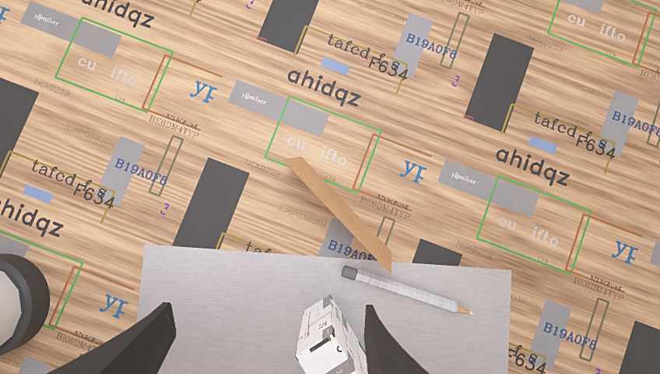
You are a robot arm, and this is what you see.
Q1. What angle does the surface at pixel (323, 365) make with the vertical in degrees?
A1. 90

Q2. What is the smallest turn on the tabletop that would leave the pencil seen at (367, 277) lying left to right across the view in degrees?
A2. 18

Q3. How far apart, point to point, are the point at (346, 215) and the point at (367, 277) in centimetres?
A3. 6.3

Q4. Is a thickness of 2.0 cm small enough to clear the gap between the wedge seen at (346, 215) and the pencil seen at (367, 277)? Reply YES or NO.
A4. NO

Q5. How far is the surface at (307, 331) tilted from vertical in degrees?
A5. 0

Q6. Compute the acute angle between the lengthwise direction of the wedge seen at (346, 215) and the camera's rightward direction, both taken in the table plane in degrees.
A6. 47

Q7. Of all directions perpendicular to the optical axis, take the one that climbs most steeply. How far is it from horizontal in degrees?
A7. 4

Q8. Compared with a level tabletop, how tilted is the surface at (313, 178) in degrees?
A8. 73

